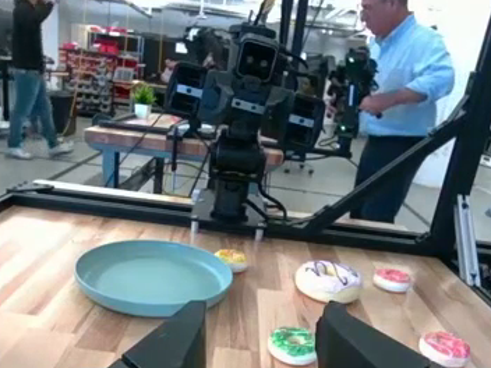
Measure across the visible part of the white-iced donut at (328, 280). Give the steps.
Real span ≈ 8.5 cm
Opposite edges: (294, 279), (361, 284)
Span in the image = √((361 − 294)² + (284 − 279)²) = 67 px
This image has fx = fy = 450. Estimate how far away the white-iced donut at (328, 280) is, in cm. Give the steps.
Depth = focal length × real span / span in the image = 450 × 8.5 / 67 = 57.1 cm
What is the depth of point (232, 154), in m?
0.716
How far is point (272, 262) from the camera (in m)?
0.678
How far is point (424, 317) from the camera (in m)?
0.562
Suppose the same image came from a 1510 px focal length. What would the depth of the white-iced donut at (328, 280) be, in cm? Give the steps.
Depth = focal length × real span / span in the image = 1510 × 8.5 / 67 = 191.6 cm
